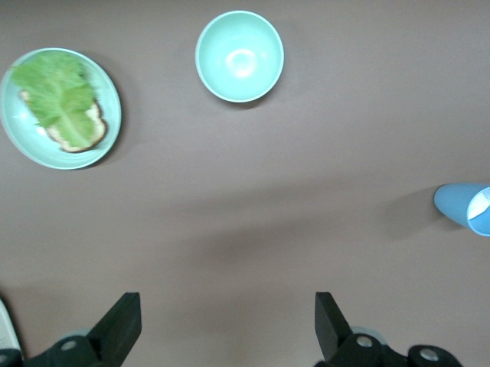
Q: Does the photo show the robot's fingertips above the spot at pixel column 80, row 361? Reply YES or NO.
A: YES
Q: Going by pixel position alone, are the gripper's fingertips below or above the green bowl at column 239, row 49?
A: below
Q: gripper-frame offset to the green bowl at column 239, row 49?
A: left 0.004 metres, up 0.263 metres, forward 0.355 metres
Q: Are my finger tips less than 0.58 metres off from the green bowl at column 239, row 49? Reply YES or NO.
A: YES
